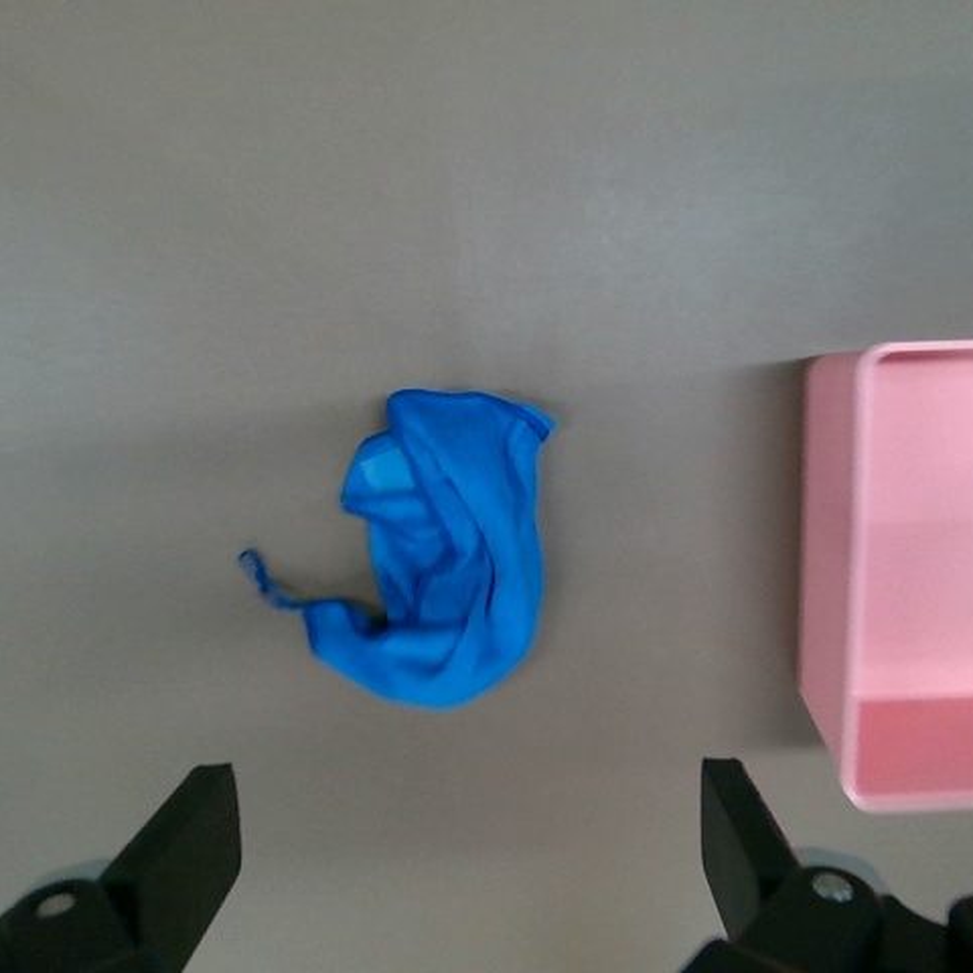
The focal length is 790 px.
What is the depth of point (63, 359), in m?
0.46
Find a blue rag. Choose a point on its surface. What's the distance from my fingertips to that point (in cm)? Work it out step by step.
Where the fingertips would meet: pixel (470, 775), depth: about 16.4 cm
Blue rag: pixel (442, 485), depth: about 44.5 cm
Ahead = object depth - fingertip depth = 44.5 - 16.4 = 28.1 cm
Right of the fingertips: about -3.4 cm
Down from the fingertips: about -6.2 cm
Straight-line distance = sqrt(ahead^2 + right^2 + down^2) = sqrt(28.1^2 + (-3.4)^2 + (-6.2)^2) = 29.0 cm
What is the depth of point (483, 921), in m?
0.53
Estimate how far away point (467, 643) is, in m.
0.46
